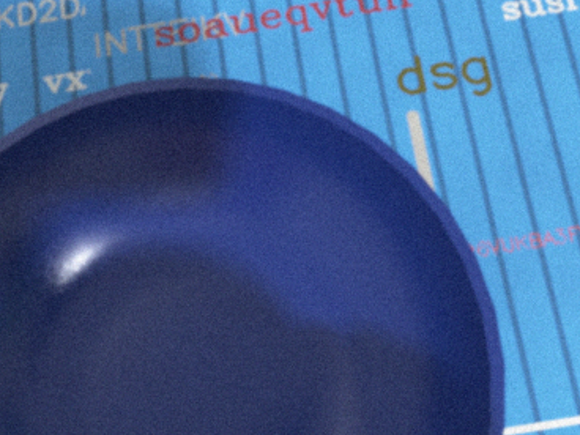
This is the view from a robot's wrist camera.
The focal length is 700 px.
The spot at (366, 73) and the bowl at (174, 377) differ in depth, and the closer of them is the bowl at (174, 377).
The depth of the spot at (405, 44) is 8 inches.
The range from the camera to the spot at (30, 243) is 7 inches.
The spot at (251, 341) appears at a camera distance of 7 inches.
